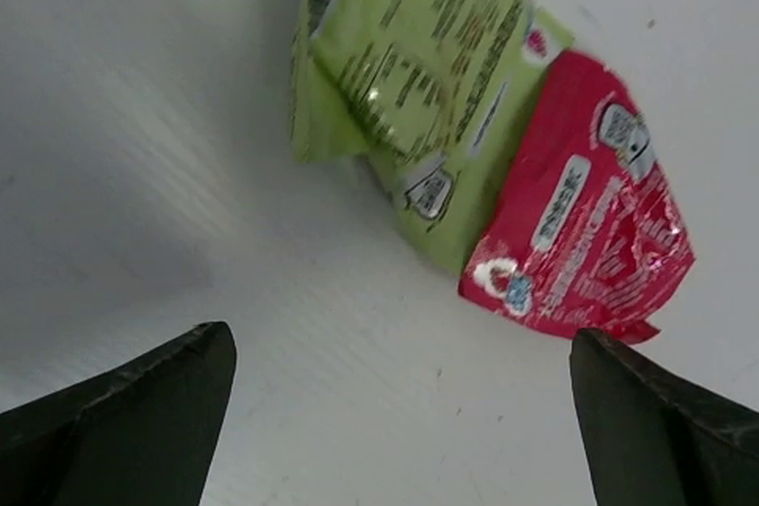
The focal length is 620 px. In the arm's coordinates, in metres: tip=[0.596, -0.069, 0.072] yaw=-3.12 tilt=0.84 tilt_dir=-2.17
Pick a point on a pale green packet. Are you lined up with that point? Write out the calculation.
Pale green packet: pixel (403, 46)
Spot straight below the gripper: (326, 299)
Error right in the image ≈ 0.009 m
Error up in the image ≈ 0.070 m
Image right, in the arm's axes = (cos(yaw), sin(yaw)) = (cos(-3.12), sin(-3.12)) = (-1.000, -0.022)
Image up, in the arm's axes = (-sin(yaw), cos(yaw)) = (0.022, -1.000)
Move = error right × image right + error up × image up = 0.009 × (-1.000, -0.022) + 0.070 × (0.022, -1.000) = (-0.007, -0.070) m
New position = tip + move = (0.596, -0.069) + (-0.007, -0.070) = (0.589, -0.139) m
Distance to move = √((-0.007)² + (-0.070)²) = 0.070 m
Lined up (within 0.02 m)? 0.070 ≥ 0.02, so no
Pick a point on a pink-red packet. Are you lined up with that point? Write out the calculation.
Pink-red packet: pixel (581, 226)
Spot straight below the gripper: (326, 299)
Error right in the image ≈ 0.076 m
Error up in the image ≈ 0.019 m
Image right, in the arm's axes = (cos(yaw), sin(yaw)) = (cos(-3.12), sin(-3.12)) = (-1.000, -0.022)
Image up, in the arm's axes = (-sin(yaw), cos(yaw)) = (0.022, -1.000)
Move = error right × image right + error up × image up = 0.076 × (-1.000, -0.022) + 0.019 × (0.022, -1.000) = (-0.076, -0.021) m
New position = tip + move = (0.596, -0.069) + (-0.076, -0.021) = (0.520, -0.090) m
Distance to move = √((-0.076)² + (-0.021)²) = 0.079 m
Lined up (within 0.02 m)? 0.079 ≥ 0.02, so no
